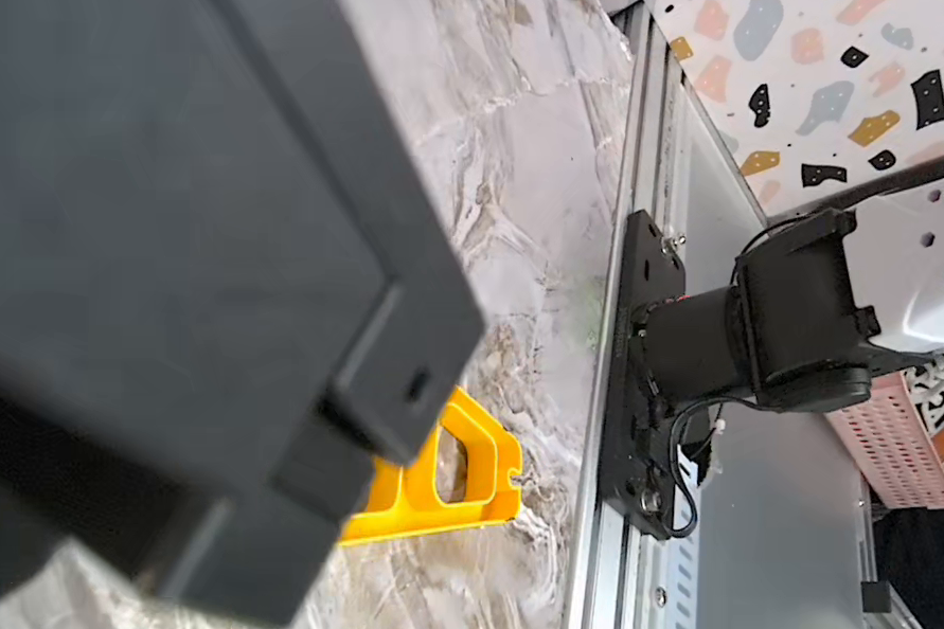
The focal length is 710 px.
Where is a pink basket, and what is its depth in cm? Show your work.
Location: (879, 429)
Edge pixels: (862, 473), (929, 436)
Apparent size = √((929 - 862)² + (473 - 436)²) = 77 px
True size ≈ 8.7 cm
Distance = focal length · true size / apparent size = 710 · 8.7 / 77 = 80.2 cm
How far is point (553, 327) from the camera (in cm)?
38.1
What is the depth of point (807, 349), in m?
0.346
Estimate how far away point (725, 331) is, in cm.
39.4
